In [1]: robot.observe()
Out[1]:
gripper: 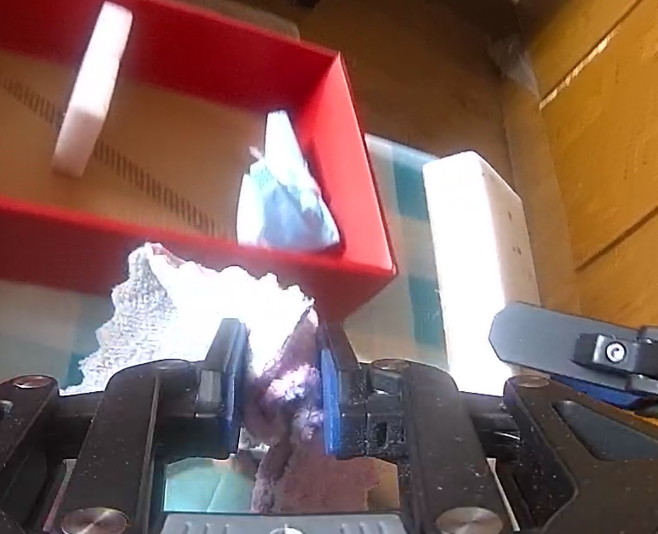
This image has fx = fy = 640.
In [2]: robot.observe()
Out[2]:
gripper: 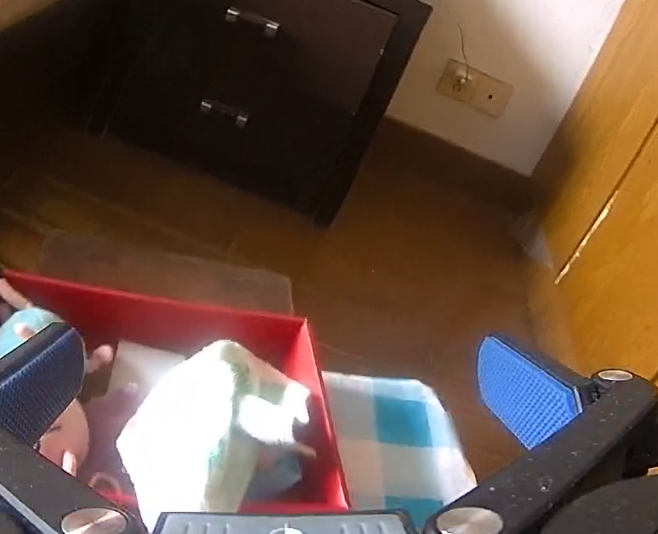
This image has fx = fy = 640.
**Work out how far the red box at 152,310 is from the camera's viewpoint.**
50.3 centimetres

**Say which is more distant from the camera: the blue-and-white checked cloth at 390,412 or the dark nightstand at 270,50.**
the dark nightstand

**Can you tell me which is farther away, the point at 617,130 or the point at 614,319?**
the point at 617,130

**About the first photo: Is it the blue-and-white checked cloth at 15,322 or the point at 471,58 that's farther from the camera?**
the point at 471,58

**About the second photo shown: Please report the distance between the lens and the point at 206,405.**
42.0 centimetres

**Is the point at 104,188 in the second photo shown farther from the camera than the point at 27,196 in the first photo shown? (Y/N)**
Y

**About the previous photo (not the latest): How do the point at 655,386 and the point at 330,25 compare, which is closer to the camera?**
the point at 655,386

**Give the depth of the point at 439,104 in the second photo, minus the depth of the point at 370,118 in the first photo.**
45.9 centimetres

